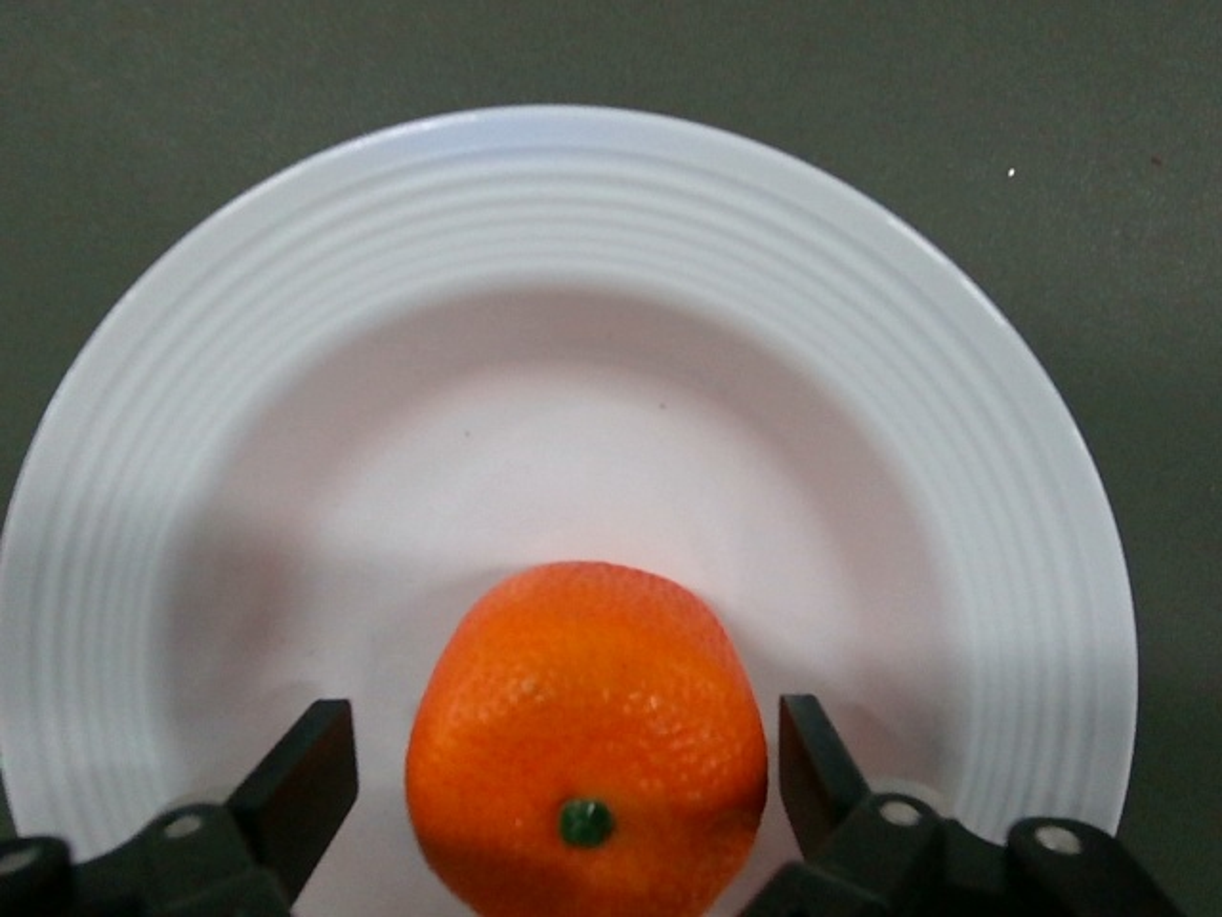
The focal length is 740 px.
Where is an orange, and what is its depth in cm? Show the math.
Pixel: (587, 747)
Endpoints: (411, 739), (764, 739)
Size in pixels = 764 - 411 = 353 px
Real size ≈ 6.3 cm
Distance from the camera = focal length × real size / size in pixels = 740 × 6.3 / 353 = 13.2 cm
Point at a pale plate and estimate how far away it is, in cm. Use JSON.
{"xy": [575, 191], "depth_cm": 14.2}
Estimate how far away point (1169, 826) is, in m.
0.17
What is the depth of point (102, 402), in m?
0.14
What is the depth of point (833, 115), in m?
0.16
